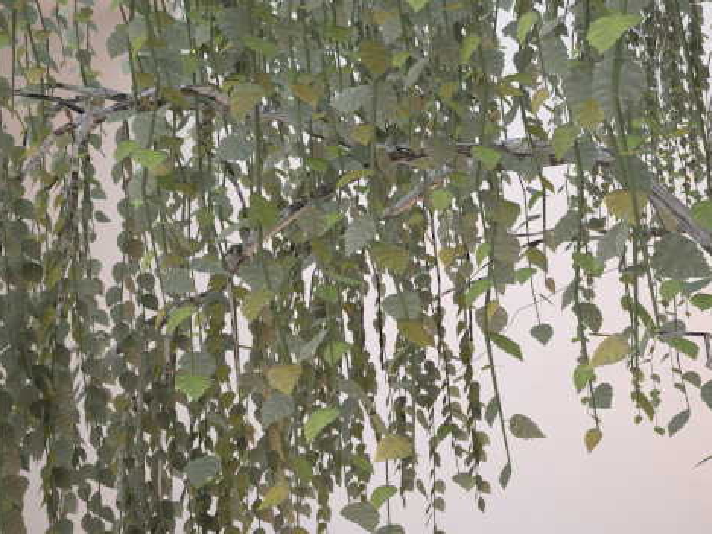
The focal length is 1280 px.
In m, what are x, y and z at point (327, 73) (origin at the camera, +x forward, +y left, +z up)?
(1.55, 0.03, 0.21)

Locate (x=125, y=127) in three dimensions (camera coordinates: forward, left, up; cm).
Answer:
(153, 22, 14)

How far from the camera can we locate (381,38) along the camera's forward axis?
3.81ft

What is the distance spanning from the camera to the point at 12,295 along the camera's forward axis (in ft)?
4.35

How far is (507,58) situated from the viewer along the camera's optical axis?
4370 millimetres

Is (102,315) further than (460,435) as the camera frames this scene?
No

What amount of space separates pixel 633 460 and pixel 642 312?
3.48 meters

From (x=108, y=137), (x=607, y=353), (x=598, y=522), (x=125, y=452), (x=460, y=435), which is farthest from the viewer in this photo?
(x=108, y=137)

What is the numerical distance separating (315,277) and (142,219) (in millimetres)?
763

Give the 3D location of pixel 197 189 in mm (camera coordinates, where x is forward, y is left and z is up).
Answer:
(1566, 161, 79)

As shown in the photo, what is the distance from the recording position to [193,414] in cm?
169

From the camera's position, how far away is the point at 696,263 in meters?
0.53

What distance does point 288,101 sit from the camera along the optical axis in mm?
2601

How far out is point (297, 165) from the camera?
461cm

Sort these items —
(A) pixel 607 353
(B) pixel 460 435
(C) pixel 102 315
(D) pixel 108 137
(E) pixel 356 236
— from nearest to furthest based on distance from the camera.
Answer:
1. (A) pixel 607 353
2. (E) pixel 356 236
3. (C) pixel 102 315
4. (B) pixel 460 435
5. (D) pixel 108 137

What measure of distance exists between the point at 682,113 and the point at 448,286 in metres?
2.23

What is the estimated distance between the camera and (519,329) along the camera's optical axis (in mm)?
4242

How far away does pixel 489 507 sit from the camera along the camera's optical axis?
4212 mm

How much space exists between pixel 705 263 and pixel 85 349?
1.02 meters

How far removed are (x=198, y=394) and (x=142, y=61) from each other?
0.47 meters

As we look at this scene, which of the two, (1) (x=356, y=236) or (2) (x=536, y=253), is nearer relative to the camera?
(1) (x=356, y=236)

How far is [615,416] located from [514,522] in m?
0.47

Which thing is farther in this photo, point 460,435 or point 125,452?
point 460,435
